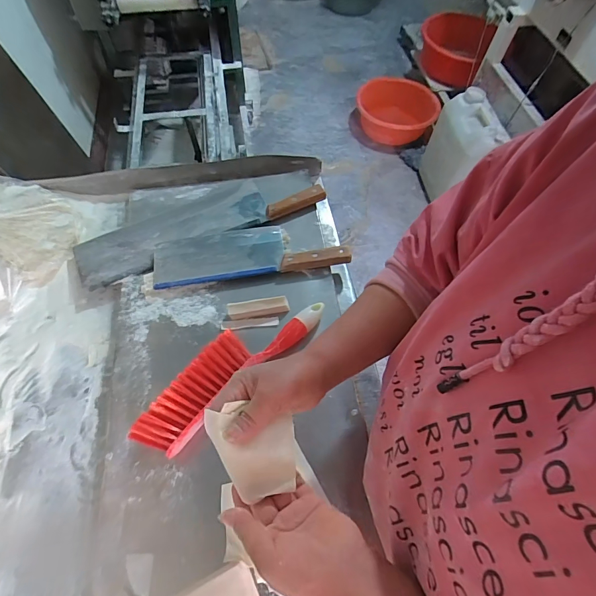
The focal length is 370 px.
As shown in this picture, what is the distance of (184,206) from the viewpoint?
72.2 centimetres

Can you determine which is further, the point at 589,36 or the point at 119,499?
the point at 589,36

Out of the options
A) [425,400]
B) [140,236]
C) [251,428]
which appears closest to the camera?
[425,400]

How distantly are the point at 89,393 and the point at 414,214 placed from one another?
1743 millimetres

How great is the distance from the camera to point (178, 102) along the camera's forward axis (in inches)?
98.43

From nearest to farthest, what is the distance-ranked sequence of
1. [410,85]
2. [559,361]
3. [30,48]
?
1. [559,361]
2. [30,48]
3. [410,85]

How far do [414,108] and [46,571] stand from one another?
234.5cm

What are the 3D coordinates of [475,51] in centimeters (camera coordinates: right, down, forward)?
(94.0, -130.5, 197.2)

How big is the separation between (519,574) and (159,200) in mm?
743

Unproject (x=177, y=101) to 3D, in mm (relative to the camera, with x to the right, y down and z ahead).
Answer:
(-795, -1299, 2460)

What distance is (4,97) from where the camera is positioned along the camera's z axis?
3.863 ft

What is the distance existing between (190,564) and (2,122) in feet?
4.797

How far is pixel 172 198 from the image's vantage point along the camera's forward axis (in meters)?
0.736

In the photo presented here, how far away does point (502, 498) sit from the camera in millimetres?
199

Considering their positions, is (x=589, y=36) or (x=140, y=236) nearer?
(x=140, y=236)

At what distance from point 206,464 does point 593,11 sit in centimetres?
177.6

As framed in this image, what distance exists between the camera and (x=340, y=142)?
2.220 meters

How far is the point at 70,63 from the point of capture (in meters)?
1.741

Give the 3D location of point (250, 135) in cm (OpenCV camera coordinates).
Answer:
(-27.9, -95.6, 218.7)

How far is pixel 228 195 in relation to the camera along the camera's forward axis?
2.393 ft

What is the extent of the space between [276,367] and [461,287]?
0.607 ft

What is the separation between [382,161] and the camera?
7.063 ft

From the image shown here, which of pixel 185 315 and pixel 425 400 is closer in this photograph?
pixel 425 400
